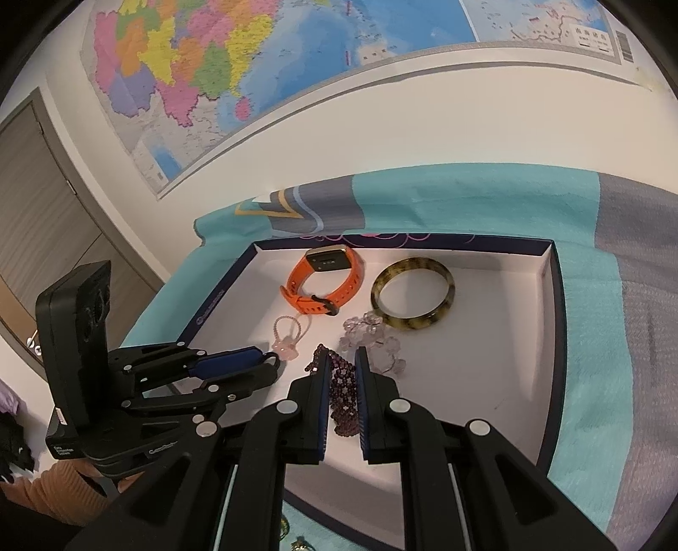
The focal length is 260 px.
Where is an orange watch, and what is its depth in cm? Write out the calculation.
Position in the image: (335, 257)
Endpoints: (300, 312), (350, 248)
Size in pixels = sqrt((350 - 300)^2 + (312 - 248)^2) = 81 px
True size ≈ 6.7 cm
Depth = focal length * true size / size in pixels = 260 * 6.7 / 81 = 21.5 cm
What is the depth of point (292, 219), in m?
0.355
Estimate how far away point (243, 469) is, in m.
0.050
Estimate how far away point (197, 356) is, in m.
0.173
